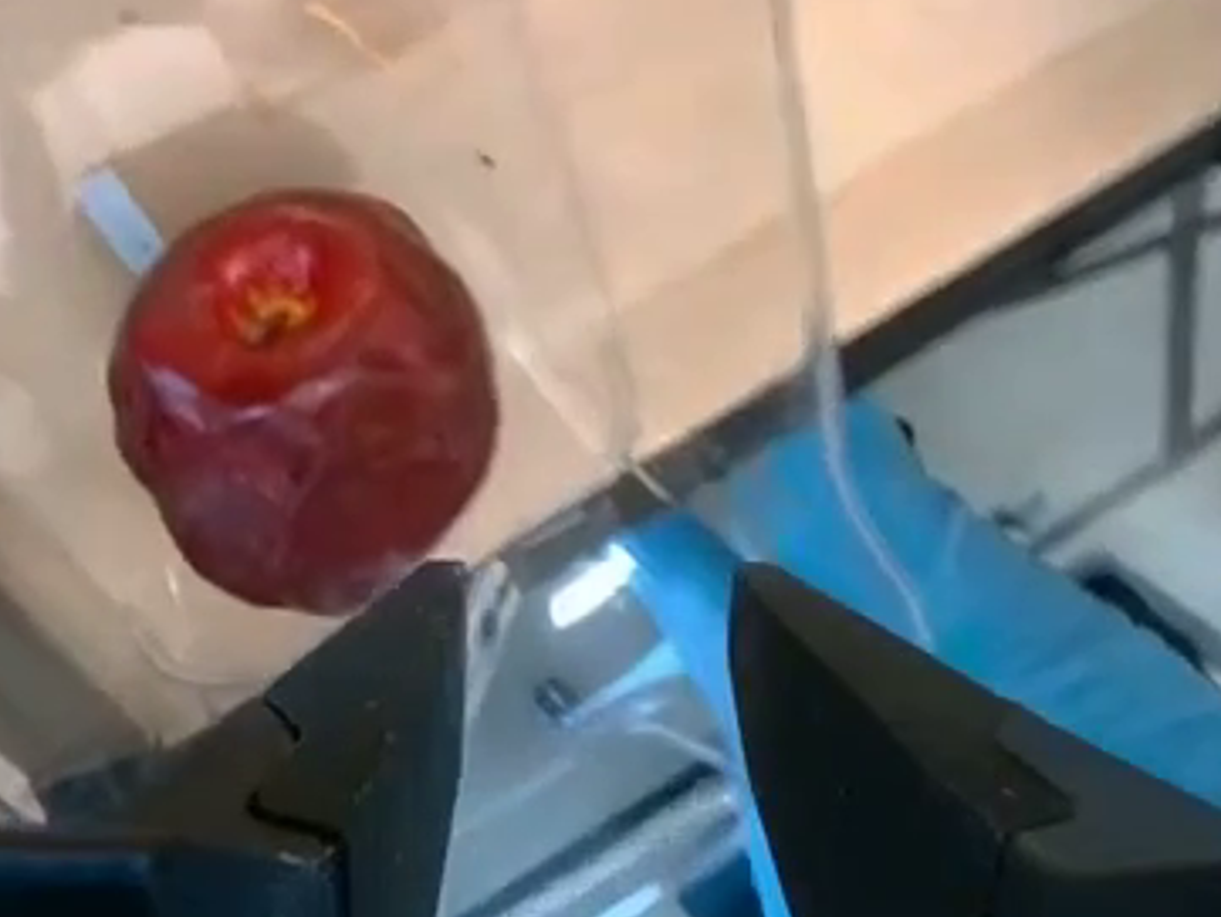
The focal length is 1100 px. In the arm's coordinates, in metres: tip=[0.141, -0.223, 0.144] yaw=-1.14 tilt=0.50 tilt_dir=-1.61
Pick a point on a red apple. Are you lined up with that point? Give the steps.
Red apple: at (299, 363)
Going straight down, the gripper lands at: (302, 230)
Error right in the image ≈ -0.007 m
Error up in the image ≈ -0.018 m
Image right, in the arm's axes = (cos(yaw), sin(yaw)) = (cos(-1.14), sin(-1.14)) = (0.418, -0.909)
Image up, in the arm's axes = (-sin(yaw), cos(yaw)) = (0.909, 0.418)
Move = error right × image right + error up × image up = -0.007 × (0.418, -0.909) + (-0.018) × (0.909, 0.418) = (-0.019, -0.001) m
Goal = tip + move = (0.141, -0.223) + (-0.019, -0.001) = (0.122, -0.224) m
Length of the move = √((-0.019)² + (-0.001)²) = 0.019 m
Lined up (within 0.02 m)? 0.019 < 0.02, so yes
